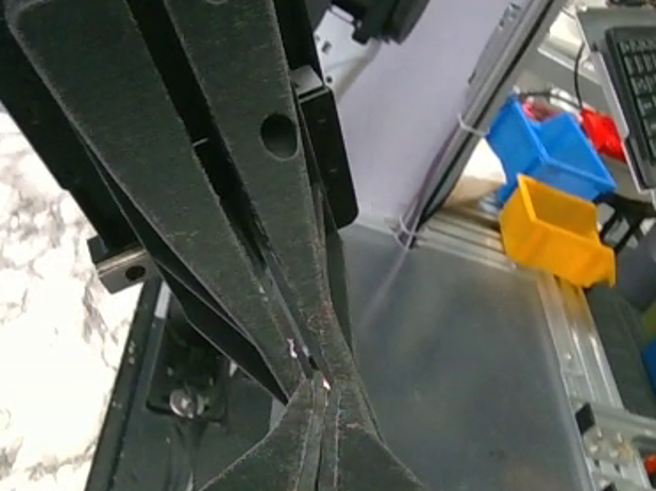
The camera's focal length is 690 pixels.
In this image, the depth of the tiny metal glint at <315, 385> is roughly 13.9 cm.
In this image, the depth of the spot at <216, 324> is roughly 18.8 cm.
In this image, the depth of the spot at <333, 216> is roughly 20.6 cm.
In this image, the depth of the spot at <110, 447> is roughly 56.6 cm.
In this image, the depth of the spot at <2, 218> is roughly 70.7 cm.
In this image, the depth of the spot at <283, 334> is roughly 15.1 cm.
